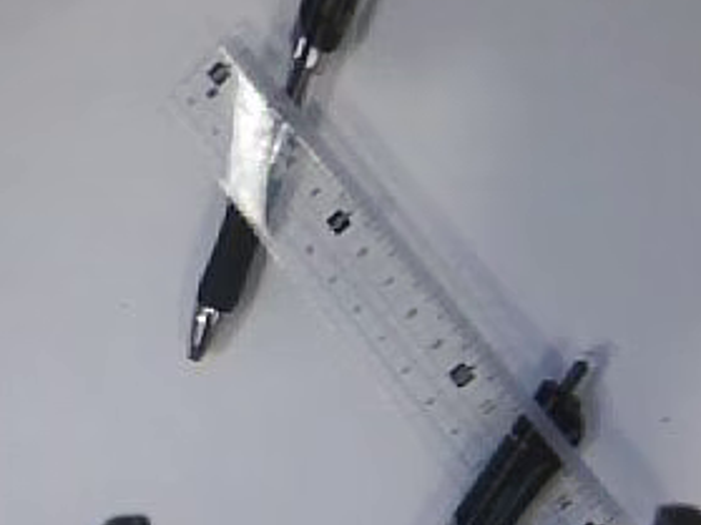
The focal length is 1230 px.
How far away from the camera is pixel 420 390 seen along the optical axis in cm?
30.9

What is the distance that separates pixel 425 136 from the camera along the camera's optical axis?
1.037 ft

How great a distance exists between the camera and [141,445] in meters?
0.346

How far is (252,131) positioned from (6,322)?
9.6 cm

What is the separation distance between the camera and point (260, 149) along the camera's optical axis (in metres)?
0.319

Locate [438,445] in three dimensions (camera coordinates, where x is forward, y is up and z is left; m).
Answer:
(0.314, -0.047, -0.023)

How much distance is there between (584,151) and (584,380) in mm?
57

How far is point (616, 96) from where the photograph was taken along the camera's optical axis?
30.1cm

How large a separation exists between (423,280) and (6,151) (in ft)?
0.421

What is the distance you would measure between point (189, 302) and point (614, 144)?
122 mm

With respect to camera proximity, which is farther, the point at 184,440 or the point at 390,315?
the point at 184,440

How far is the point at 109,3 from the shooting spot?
341 mm

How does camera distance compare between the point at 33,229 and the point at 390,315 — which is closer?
the point at 390,315

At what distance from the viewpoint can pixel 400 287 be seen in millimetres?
309

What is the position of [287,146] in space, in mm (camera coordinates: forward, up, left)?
(316, 30, 16)

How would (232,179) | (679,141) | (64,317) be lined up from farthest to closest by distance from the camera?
(64,317) → (232,179) → (679,141)

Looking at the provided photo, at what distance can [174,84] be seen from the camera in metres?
0.336

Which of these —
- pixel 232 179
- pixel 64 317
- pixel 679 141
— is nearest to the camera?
pixel 679 141

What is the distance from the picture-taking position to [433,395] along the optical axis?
0.308m

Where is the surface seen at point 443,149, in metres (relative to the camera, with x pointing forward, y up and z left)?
(0.315, 0.029, -0.024)

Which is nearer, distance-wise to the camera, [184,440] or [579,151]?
[579,151]

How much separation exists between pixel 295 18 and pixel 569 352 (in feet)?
0.368
